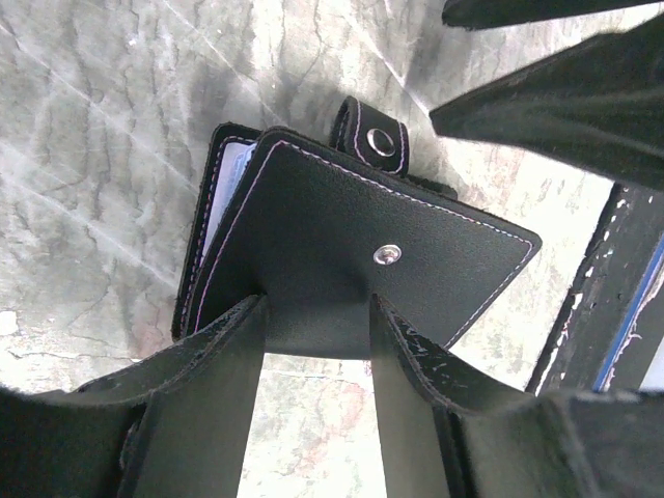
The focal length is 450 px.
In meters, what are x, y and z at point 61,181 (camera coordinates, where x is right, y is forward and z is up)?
(-0.075, 0.124, 0.019)

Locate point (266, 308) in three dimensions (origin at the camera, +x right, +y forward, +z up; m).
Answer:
(-0.021, 0.143, -0.019)

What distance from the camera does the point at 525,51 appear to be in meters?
0.188

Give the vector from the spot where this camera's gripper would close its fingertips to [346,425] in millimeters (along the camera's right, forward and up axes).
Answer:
(12, 53, -62)

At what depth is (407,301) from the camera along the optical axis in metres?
0.160

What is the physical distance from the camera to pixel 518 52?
18.6cm

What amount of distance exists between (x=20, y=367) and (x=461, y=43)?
0.188 meters

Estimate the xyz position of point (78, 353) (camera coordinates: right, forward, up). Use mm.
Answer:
(-79, 139, -33)

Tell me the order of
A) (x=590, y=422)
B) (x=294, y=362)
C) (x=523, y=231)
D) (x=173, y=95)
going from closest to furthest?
1. (x=590, y=422)
2. (x=173, y=95)
3. (x=523, y=231)
4. (x=294, y=362)

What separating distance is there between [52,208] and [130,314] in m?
0.040

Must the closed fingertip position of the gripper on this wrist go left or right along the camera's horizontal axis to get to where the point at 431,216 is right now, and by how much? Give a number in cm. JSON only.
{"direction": "right", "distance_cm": 3.6}

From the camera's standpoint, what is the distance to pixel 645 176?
0.129 meters

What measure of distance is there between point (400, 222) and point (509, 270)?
2.00 inches

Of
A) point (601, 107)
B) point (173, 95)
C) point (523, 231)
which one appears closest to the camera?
point (601, 107)

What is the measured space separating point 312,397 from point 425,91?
131 millimetres

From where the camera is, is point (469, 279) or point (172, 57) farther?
point (469, 279)

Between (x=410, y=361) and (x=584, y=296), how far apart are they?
0.218m

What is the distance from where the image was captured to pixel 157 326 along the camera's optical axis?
14.8 centimetres

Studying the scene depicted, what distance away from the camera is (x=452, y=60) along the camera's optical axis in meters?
0.172

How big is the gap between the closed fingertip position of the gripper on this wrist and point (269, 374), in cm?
4.4

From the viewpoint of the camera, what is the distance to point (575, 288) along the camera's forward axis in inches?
10.09

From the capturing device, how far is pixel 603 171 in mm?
134

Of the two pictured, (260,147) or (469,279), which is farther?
(469,279)

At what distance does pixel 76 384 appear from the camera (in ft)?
0.464

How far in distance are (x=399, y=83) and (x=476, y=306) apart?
0.287 feet

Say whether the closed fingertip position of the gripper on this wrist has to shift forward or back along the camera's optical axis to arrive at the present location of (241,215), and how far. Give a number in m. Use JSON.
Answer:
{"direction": "back", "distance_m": 0.024}

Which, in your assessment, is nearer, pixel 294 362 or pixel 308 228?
pixel 308 228
